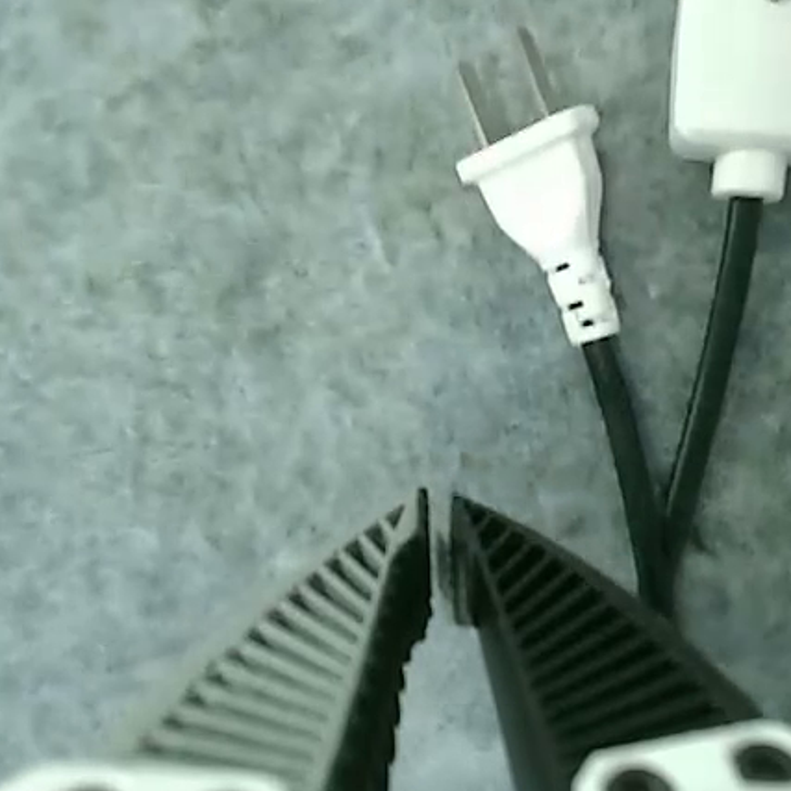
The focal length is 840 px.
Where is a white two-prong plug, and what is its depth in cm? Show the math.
Position in the image: (536, 175)
Endpoints: (482, 195), (600, 182)
Size in the image = √((600 - 482)² + (195 - 182)²) = 119 px
Actual size ≈ 1.9 cm
Distance = focal length × actual size / size in the image = 840 × 1.9 / 119 = 13.4 cm
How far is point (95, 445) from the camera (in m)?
0.146
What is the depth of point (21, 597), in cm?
14.7
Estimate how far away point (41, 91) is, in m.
0.151
